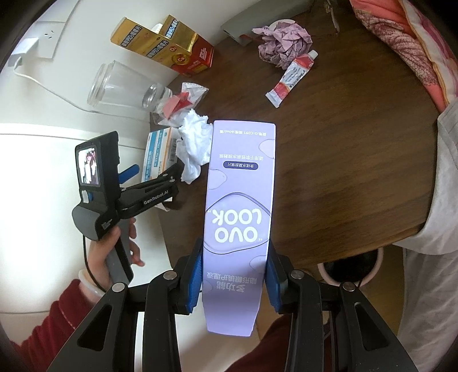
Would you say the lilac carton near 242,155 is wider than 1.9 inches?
No
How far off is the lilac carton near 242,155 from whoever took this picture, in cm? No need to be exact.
~9 centimetres
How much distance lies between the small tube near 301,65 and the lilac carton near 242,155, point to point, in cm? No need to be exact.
~16 centimetres
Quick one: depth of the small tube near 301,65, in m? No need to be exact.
~0.15 metres
